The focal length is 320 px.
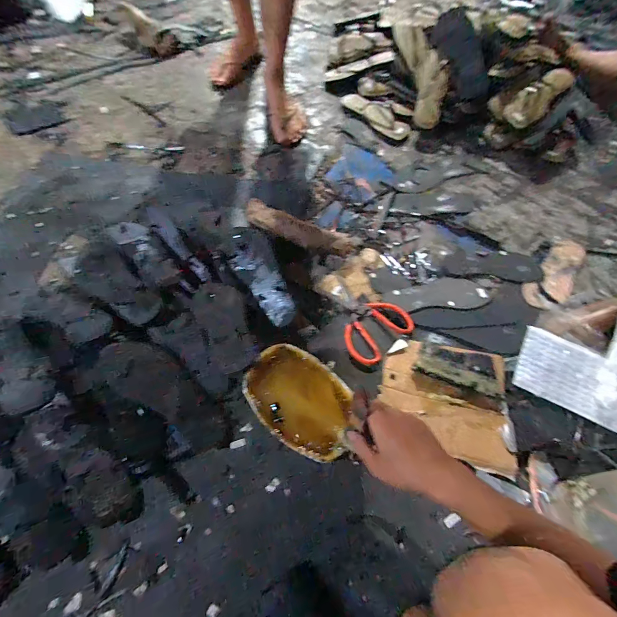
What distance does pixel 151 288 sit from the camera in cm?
62.0

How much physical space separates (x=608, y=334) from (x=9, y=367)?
1.066 m

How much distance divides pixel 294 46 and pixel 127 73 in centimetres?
60.8

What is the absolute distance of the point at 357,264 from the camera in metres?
0.722

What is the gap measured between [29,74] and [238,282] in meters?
1.012

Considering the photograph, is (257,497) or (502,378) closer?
(257,497)

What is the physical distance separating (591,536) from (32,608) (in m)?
0.764

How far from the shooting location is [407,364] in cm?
60.1

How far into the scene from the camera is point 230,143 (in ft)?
3.012

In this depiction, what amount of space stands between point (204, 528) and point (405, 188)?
86.1 centimetres

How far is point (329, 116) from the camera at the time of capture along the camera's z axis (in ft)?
3.191

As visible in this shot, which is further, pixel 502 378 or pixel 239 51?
pixel 239 51

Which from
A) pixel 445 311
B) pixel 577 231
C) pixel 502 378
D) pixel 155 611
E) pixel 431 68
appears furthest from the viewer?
pixel 431 68

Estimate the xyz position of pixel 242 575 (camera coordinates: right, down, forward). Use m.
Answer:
(-0.100, 0.400, 0.480)

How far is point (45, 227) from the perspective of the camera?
0.730m

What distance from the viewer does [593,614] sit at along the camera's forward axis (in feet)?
0.535

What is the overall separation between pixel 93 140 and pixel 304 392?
0.933m

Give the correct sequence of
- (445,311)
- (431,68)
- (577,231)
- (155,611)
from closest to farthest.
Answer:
(155,611), (445,311), (577,231), (431,68)

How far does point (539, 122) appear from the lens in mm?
899

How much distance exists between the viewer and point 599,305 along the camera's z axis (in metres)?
0.651

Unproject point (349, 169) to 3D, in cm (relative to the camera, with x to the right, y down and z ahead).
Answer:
(11.0, -37.7, 86.9)

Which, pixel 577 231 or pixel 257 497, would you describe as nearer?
pixel 257 497

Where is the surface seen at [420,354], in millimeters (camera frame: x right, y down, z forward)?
(210, 86, 600)
